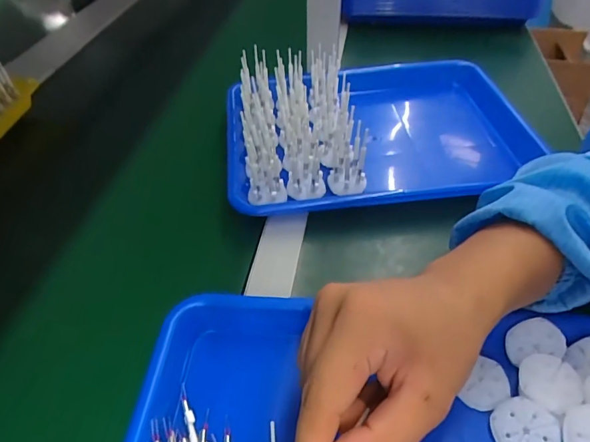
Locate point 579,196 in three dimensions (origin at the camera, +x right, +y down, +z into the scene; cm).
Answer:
(20.1, -1.7, 30.1)

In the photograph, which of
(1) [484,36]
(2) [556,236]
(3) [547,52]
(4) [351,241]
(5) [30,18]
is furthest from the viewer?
(5) [30,18]

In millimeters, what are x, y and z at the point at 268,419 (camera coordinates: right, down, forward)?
(-18, 133, 284)

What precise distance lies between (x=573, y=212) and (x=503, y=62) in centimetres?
59.0

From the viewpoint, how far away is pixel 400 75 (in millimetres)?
564

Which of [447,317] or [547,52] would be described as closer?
[447,317]

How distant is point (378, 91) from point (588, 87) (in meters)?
0.946

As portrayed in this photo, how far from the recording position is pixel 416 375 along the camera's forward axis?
206 millimetres

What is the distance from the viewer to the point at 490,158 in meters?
0.517

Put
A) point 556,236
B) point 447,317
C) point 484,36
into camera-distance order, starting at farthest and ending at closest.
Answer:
point 484,36 → point 556,236 → point 447,317

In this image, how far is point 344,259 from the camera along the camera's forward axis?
38.6cm

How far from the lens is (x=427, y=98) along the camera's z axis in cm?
58.0

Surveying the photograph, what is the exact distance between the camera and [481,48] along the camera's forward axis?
73.1 cm

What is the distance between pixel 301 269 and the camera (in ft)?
1.228

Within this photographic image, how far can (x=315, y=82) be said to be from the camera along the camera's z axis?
0.505 m

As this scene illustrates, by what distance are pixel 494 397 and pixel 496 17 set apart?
63.9 cm

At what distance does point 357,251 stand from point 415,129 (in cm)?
22.1

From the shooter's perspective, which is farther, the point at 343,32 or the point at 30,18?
the point at 30,18

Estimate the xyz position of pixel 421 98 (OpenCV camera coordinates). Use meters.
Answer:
(0.172, -0.168, 0.580)

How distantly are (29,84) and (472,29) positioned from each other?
2.239ft

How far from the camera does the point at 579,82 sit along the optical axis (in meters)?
1.155

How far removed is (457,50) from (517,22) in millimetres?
97

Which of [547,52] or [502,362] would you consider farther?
[547,52]
